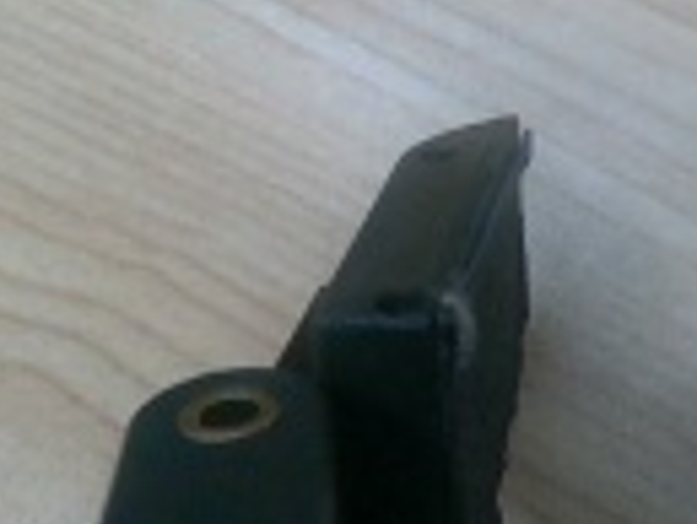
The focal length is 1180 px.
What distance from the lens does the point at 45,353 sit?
4.76 inches

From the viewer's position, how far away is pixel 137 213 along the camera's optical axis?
0.125 metres

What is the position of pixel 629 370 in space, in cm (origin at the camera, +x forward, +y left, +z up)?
(10.8, -2.6, -1.0)

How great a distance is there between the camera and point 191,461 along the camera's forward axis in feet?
0.221

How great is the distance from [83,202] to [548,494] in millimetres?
56

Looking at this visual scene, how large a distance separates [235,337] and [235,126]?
2.3cm

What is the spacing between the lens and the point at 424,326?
0.069 meters

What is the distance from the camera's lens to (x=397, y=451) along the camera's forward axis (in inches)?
2.84

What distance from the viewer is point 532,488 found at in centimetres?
10.5

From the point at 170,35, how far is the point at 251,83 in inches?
0.46

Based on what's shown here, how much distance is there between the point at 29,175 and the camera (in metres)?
0.130

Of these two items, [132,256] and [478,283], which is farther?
[132,256]

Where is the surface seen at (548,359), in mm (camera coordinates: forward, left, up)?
(110, -19, -9)

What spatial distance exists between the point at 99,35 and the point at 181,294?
34 mm

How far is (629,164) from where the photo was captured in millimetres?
116

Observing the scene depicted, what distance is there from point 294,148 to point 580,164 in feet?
0.097

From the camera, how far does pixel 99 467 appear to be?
0.377 ft

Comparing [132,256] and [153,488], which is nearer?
[153,488]

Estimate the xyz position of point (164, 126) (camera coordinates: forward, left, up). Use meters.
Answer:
(0.129, 0.018, 0.014)
